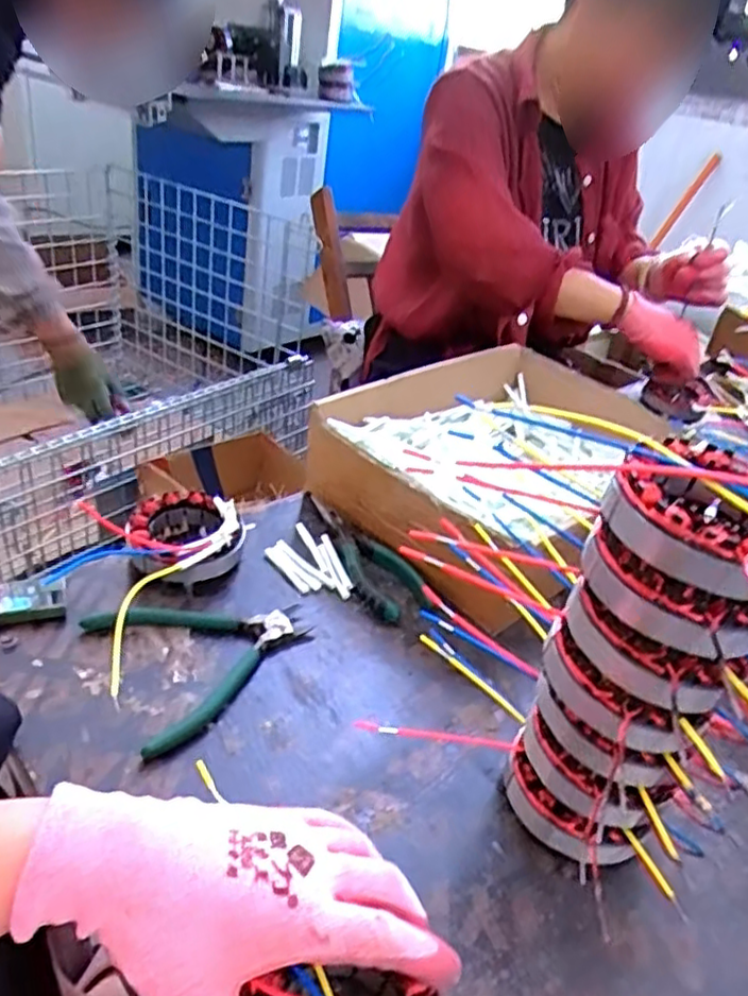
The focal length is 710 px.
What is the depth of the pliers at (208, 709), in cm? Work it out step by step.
Edge pixels: (82, 631), (308, 631)
Actual span parallel to the image plane: about 15.2 cm
Span in the image = 308 - 82 = 226 px
Distance from the camera = focal length * actual span / span in the image = 710 * 15.2 / 226 = 47.8 cm
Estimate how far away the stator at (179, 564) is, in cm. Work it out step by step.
Edge pixels: (116, 524), (116, 705)
Actual span parallel to the image plane: about 13.5 cm
Span in the image = 705 - 524 = 181 px
Distance from the camera = focal length * actual span / span in the image = 710 * 13.5 / 181 = 53.0 cm
